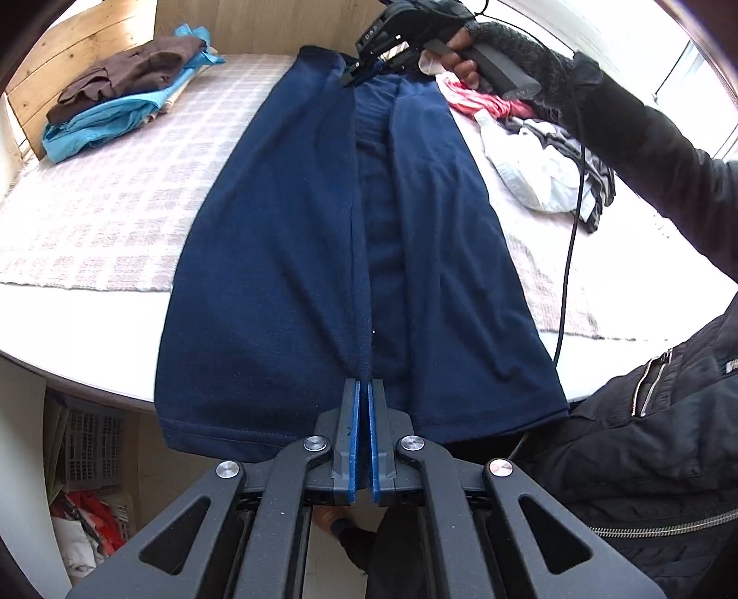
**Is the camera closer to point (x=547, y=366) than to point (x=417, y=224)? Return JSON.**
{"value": true}

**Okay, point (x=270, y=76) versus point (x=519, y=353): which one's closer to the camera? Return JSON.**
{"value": "point (x=519, y=353)"}

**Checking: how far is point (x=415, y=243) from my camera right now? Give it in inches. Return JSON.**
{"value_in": 8.4}

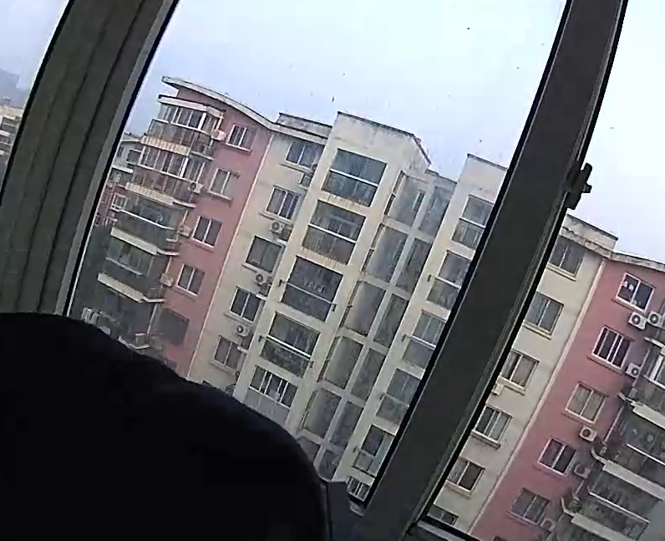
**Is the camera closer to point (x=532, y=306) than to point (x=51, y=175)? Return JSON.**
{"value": true}

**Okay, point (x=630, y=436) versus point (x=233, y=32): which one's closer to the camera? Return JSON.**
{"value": "point (x=630, y=436)"}

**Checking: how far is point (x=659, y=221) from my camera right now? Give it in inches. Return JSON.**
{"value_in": 20.2}

